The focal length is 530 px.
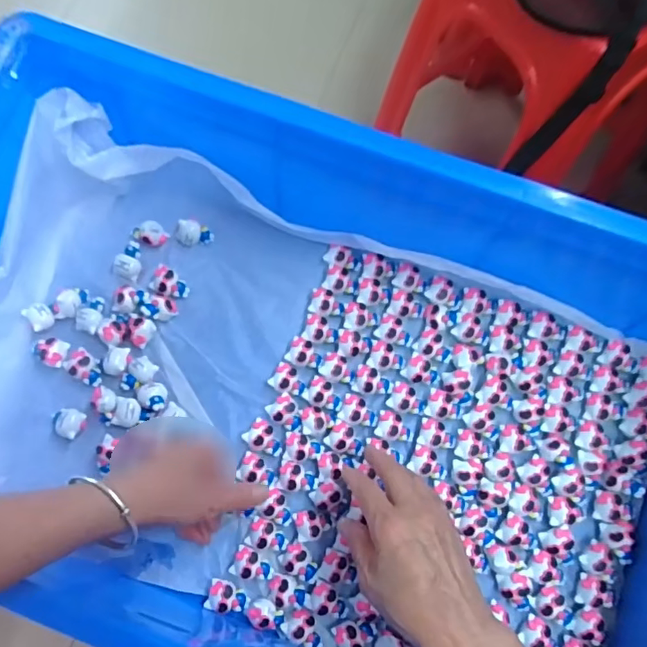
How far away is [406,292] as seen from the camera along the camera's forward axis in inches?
20.00

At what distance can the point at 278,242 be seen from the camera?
1.733 ft

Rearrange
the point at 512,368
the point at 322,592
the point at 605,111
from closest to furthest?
the point at 322,592 → the point at 512,368 → the point at 605,111

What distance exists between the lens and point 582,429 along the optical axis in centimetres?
47.2

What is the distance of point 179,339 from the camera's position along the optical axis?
49.3cm

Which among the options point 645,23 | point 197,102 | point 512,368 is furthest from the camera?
point 645,23

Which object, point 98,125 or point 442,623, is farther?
point 98,125

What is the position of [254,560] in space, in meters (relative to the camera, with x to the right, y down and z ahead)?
(-0.057, 0.197, 0.405)

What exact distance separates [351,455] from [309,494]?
51 millimetres

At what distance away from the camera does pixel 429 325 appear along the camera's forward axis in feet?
1.645

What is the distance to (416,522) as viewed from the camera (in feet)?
1.090

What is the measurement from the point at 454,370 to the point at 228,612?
28.7cm

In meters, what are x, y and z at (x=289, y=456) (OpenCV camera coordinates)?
(-0.031, 0.119, 0.445)

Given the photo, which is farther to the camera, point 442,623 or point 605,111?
point 605,111

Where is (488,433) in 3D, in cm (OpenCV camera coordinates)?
(14.5, 10.1, 46.5)

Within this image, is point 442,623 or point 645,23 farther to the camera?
point 645,23

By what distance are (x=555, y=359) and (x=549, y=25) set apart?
0.444m

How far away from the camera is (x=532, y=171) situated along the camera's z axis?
80.9 centimetres

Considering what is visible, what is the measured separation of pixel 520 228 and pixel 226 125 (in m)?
0.319

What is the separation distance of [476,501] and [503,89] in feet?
3.502

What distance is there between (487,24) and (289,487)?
69.1cm

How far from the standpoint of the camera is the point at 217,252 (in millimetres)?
530

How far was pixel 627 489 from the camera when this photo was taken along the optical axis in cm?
44.7
